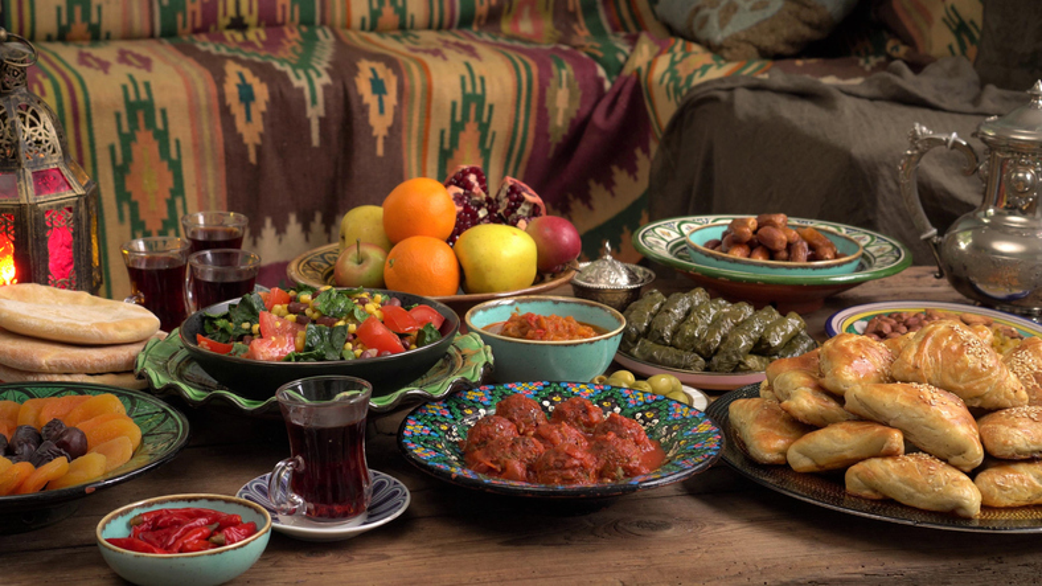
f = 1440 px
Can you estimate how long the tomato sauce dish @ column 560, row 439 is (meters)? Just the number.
0.241

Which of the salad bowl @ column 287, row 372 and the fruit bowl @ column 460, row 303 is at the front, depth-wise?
salad bowl

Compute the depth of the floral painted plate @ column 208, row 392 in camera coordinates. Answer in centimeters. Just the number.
109.7

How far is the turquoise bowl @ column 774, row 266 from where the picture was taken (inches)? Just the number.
56.4

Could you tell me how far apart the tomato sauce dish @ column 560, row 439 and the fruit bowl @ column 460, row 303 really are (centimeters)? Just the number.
32.4

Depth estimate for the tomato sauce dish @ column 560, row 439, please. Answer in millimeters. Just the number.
1066

